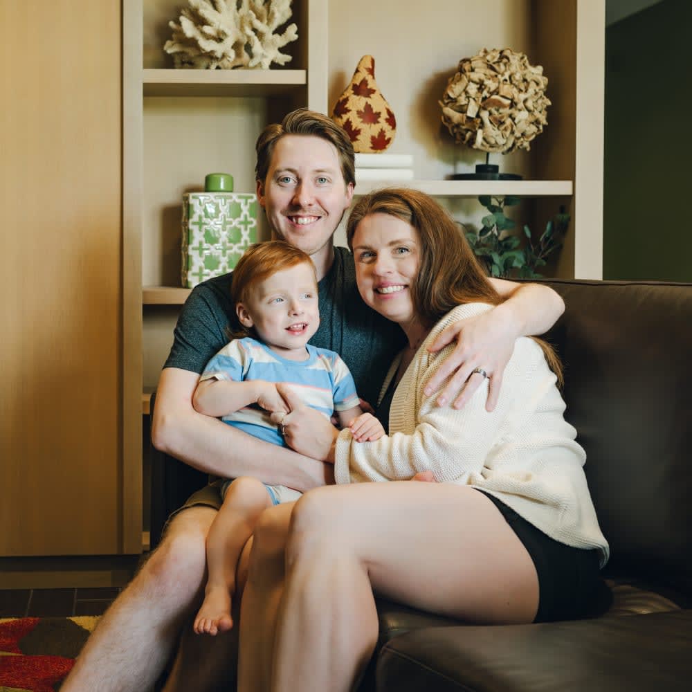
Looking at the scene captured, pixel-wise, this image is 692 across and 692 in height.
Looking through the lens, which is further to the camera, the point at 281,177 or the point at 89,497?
the point at 89,497

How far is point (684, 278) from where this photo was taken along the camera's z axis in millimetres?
4324

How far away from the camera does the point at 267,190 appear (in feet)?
6.40

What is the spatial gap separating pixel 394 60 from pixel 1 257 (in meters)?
1.48

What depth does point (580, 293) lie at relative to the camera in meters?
1.75

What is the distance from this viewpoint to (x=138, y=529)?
2.70 metres

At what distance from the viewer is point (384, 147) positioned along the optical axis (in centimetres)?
274

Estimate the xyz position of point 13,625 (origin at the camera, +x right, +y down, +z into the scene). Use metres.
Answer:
(-0.96, 0.81, 2.43)

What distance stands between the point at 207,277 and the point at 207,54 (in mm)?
700

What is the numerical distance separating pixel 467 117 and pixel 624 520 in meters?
1.63

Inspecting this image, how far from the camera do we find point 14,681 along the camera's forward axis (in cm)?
204

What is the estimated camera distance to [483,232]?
9.41 ft

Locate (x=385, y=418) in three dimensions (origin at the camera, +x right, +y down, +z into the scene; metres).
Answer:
(0.08, 0.15, 1.79)

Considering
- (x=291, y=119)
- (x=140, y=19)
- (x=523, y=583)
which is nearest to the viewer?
(x=523, y=583)

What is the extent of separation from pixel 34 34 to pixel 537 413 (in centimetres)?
197

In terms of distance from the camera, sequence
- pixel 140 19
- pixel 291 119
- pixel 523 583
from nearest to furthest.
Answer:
pixel 523 583, pixel 291 119, pixel 140 19

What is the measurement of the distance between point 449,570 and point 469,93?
6.10 ft

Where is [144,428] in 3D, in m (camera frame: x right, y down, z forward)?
(-0.71, 0.29, 2.97)

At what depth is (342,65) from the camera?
2943 millimetres

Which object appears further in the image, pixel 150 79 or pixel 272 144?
pixel 150 79

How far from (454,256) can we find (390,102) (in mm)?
1461

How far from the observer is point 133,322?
263 cm

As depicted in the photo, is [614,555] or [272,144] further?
[272,144]
